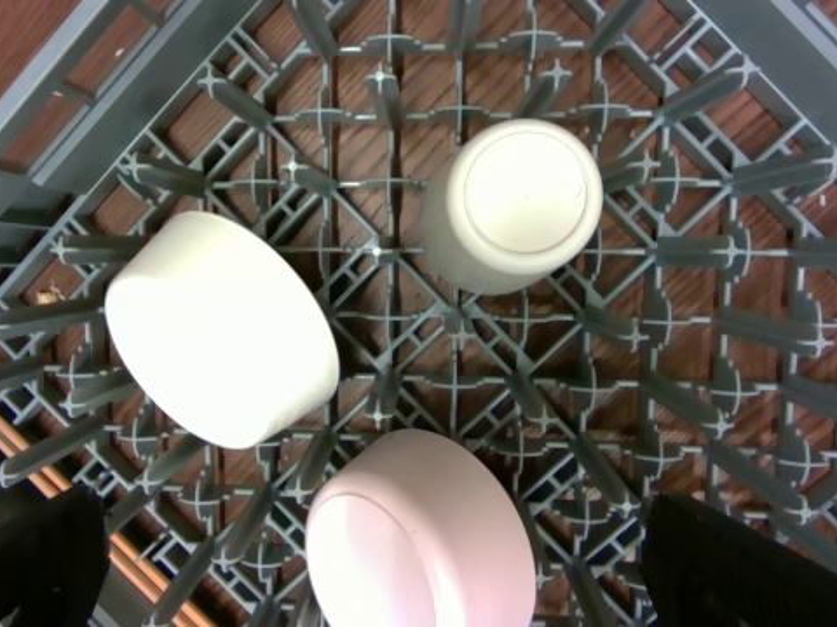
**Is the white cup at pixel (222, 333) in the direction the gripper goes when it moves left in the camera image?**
Yes.

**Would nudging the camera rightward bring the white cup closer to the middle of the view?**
No.

